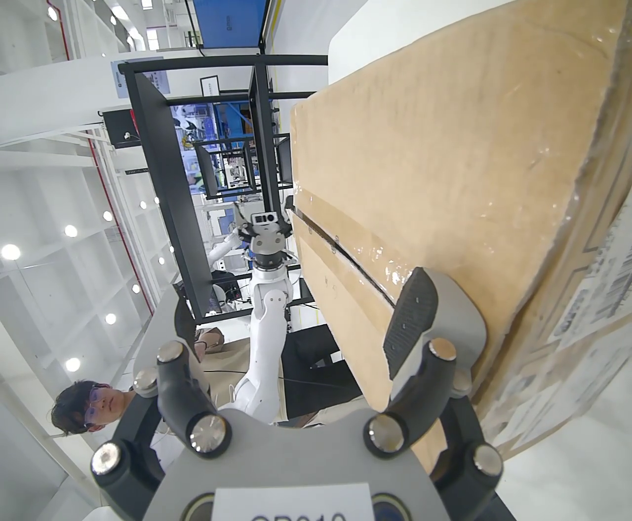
Estimate the true distance between the point at (78, 74) and the point at (428, 395).
(A) 459.1 centimetres
(B) 239.3 centimetres
A
How far does the point at (440, 94) lie from the point of view of this shot?
(A) 4.5 centimetres
(B) 8.3 centimetres
B
How far does the camera sit from the point at (424, 178)?
(A) 3.2 centimetres
(B) 10.1 centimetres
(C) 5.7 centimetres
(D) 18.0 centimetres
B
Going by depth from the camera, is the point at (400, 327) the nearer one relative to the point at (78, 74)?
(A) No
(B) Yes
B
Of the point at (428, 395) and the point at (160, 84), which one is farther from the camera?
(A) the point at (428, 395)
(B) the point at (160, 84)
B
Give the depth of the point at (424, 136) relative to the camera.
(A) 9.7 centimetres
(B) 5.4 centimetres
A
How distant is the point at (424, 178) from the point at (424, 136)?
1.7 centimetres
